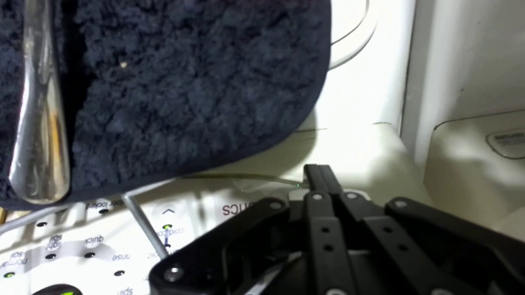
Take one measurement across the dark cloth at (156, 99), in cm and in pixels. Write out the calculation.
True size ≈ 8.9 cm
Opposite edges: (64, 101), (317, 97)
Size in pixels = sqrt((317 - 64)^2 + (101 - 97)^2) = 253 px
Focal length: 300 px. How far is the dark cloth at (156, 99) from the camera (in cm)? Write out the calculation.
Distance = focal length * true size / size in pixels = 300 * 8.9 / 253 = 10.6 cm
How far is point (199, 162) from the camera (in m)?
0.11
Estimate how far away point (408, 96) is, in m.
0.23
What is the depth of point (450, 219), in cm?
11.1
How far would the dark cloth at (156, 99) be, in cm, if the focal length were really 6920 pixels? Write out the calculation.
Distance = focal length * true size / size in pixels = 6920 * 8.9 / 253 = 243.4 cm
